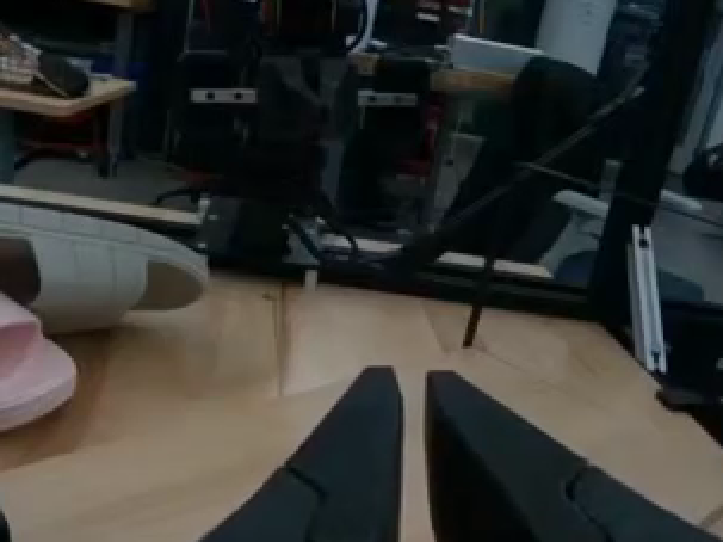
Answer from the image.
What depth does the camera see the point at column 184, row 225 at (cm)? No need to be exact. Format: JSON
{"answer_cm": 82}
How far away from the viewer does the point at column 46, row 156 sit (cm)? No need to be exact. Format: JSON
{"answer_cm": 406}
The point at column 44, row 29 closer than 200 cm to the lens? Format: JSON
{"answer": false}
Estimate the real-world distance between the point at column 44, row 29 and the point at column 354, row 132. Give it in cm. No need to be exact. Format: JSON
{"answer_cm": 479}
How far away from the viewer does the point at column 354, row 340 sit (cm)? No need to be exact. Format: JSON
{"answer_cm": 65}
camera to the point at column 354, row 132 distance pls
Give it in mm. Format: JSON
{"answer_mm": 613}
